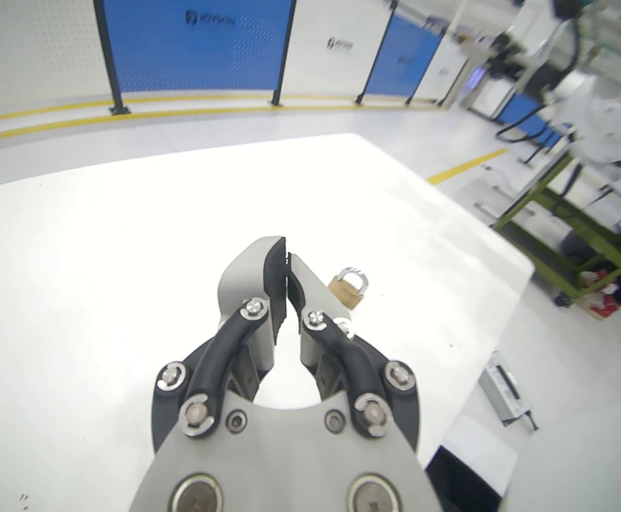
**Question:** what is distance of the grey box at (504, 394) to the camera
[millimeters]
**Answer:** 873 millimeters

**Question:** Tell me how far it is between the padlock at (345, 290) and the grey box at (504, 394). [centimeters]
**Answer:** 110.8 centimeters

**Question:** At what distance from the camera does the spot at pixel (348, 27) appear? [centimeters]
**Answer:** 227.8 centimeters

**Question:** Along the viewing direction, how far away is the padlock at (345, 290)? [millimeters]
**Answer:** 294 millimeters

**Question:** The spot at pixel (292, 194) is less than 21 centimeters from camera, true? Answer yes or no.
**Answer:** No

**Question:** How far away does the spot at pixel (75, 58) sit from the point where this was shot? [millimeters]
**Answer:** 1270 millimeters

